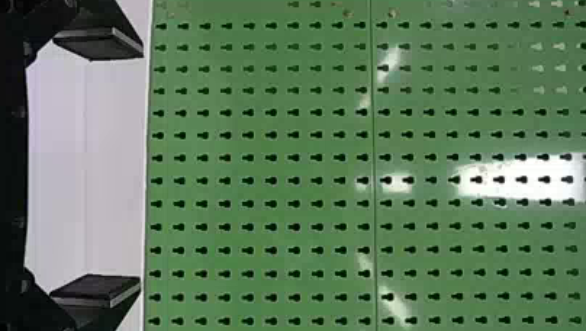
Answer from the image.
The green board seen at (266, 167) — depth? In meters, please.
about 0.678 meters
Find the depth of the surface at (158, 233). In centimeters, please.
about 66.7 centimeters
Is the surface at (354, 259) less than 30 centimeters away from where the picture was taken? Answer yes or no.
no
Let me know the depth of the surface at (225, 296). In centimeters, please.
about 67.3 centimeters
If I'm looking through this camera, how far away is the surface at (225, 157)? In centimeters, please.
about 69.3 centimeters
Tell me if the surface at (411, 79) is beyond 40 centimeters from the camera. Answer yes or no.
yes
